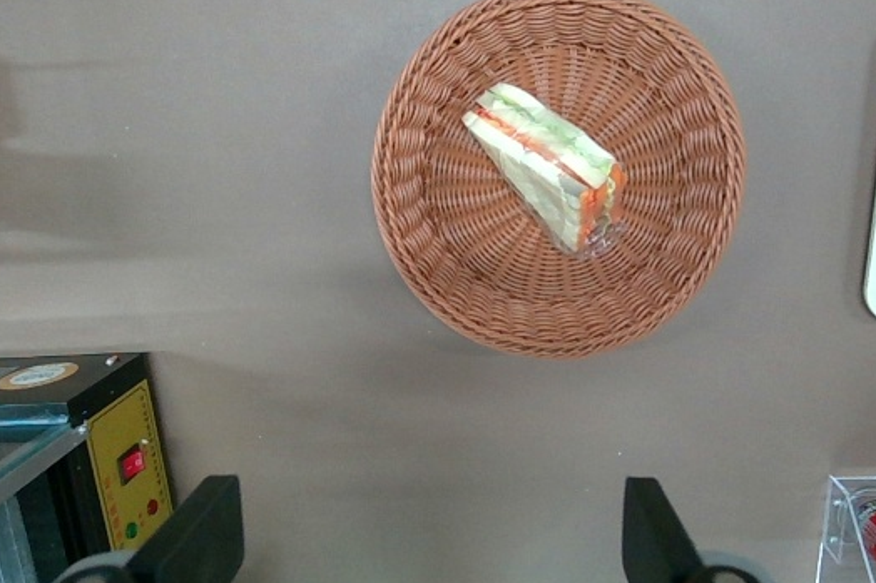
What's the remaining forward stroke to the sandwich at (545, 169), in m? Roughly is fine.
0.31 m
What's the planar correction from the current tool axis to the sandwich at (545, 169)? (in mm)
56 mm right and 79 mm up
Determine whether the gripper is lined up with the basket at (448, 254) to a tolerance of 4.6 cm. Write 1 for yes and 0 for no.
1
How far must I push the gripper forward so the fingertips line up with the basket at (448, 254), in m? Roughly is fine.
0.41 m
